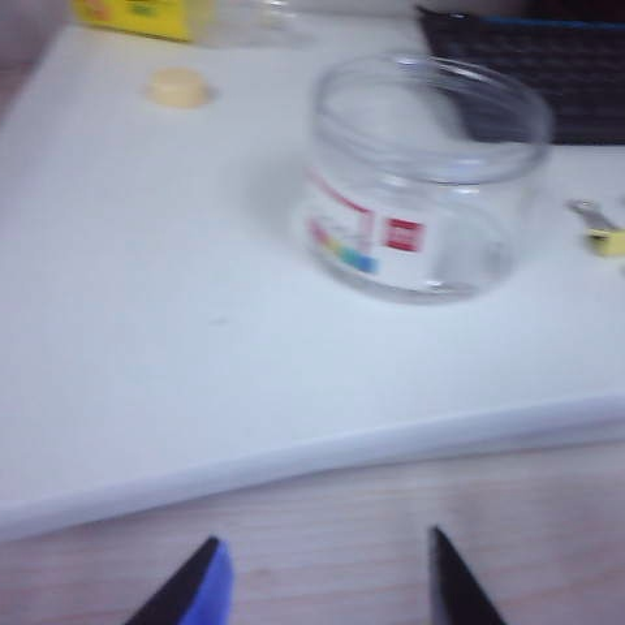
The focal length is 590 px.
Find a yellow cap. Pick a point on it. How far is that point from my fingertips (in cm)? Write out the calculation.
Where the fingertips would meet: at (328, 551), depth ≈ 9.5 cm
Yellow cap: at (180, 87), depth ≈ 35.3 cm
Ahead = object depth − fingertip depth = 35.3 − 9.5 = 25.8 cm
Right of the fingertips ≈ -11.3 cm
Down from the fingertips ≈ -17.2 cm
Total distance = √(ahead² + right² + down²) = √(25.8² + (-11.3)² + (-17.2)²) = 33.0 cm
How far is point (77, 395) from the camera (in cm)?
19.4
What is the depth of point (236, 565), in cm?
21.6
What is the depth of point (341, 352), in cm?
22.1
